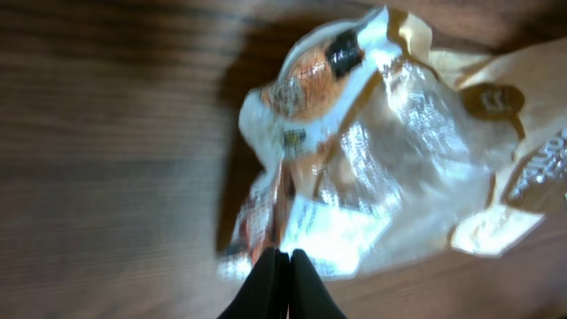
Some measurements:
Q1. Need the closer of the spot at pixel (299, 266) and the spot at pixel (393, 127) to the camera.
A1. spot at pixel (299, 266)

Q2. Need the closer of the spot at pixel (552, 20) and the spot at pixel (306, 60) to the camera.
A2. spot at pixel (306, 60)

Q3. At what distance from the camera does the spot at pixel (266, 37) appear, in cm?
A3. 10.9

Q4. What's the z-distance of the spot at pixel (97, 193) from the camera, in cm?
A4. 12.2

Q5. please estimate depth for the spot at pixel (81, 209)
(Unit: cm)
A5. 12.4

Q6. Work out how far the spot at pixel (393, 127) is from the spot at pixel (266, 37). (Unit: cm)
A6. 6.0

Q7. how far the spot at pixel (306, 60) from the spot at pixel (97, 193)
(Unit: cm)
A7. 10.3

